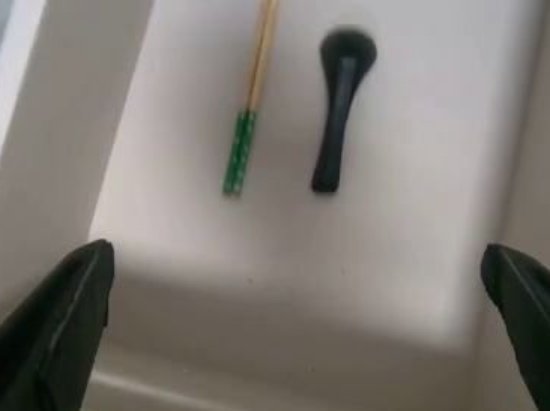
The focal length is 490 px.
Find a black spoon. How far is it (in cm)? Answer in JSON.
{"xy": [335, 111], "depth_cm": 41.8}
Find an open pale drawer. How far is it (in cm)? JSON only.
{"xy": [418, 257], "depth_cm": 41.5}
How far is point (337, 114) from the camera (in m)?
0.42
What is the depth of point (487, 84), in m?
0.42
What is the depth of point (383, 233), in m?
0.42
